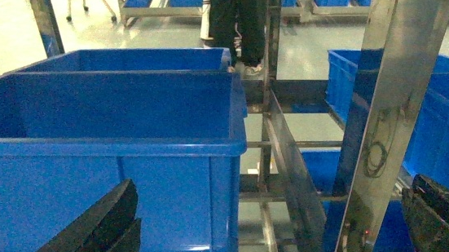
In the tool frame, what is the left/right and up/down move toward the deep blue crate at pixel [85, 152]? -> left 171 millimeters, down 140 millimeters
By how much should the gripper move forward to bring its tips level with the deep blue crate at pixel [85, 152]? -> about 194 millimeters
